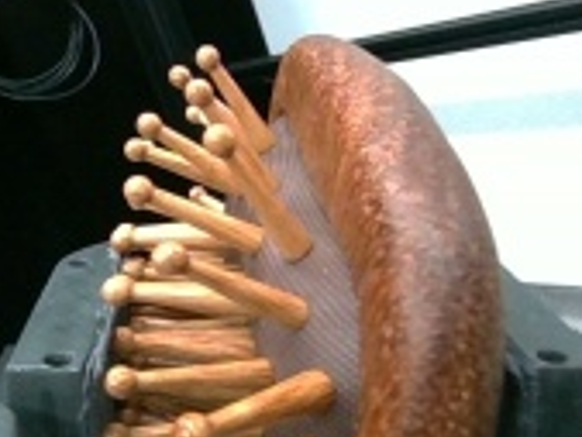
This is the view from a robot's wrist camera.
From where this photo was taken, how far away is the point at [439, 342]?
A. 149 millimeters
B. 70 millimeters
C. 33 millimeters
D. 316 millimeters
B
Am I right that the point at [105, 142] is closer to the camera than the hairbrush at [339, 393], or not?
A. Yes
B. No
B
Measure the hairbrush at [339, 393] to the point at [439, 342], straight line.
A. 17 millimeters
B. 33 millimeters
A
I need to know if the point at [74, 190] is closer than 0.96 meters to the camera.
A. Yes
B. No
B
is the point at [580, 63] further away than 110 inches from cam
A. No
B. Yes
A
